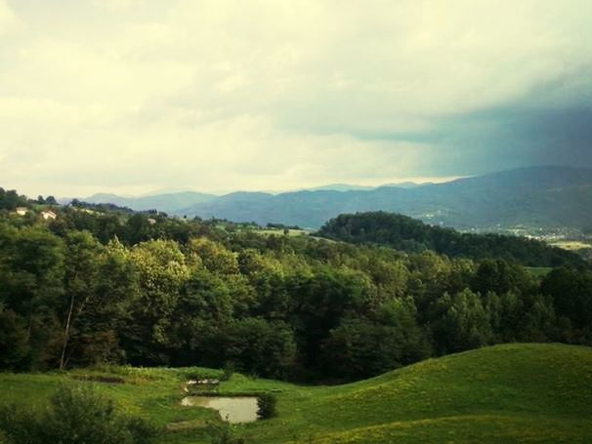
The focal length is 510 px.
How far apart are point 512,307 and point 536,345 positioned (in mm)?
32458

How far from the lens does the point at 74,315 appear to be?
6219 cm

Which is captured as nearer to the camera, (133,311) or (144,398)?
(144,398)

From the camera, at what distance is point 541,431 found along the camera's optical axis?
1055 inches

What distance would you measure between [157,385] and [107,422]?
28801 mm

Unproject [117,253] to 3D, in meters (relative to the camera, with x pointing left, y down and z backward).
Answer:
(25.28, 4.45, -72.52)

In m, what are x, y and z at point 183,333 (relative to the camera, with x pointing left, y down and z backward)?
(15.90, 15.72, -72.05)

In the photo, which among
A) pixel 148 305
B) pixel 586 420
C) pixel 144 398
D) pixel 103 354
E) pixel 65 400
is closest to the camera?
pixel 65 400

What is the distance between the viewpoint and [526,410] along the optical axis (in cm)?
3230

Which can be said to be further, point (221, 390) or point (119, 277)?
point (119, 277)

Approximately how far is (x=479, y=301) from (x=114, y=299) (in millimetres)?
50170

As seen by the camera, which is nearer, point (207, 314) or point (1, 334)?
point (1, 334)

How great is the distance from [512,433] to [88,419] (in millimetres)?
20870

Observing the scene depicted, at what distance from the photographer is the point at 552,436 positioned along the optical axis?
26.0 meters

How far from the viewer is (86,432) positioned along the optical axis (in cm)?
1998

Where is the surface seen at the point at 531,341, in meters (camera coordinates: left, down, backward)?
(-31.35, 15.85, -67.03)

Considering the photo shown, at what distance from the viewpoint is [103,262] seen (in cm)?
6602

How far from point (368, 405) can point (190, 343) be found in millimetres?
39694

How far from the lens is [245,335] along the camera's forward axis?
65.1m

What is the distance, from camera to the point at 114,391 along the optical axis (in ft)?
141

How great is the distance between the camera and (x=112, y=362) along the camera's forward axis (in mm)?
62177

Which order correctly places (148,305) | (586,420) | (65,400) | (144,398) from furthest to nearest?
(148,305) → (144,398) → (586,420) → (65,400)

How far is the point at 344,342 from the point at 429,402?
95.9 feet
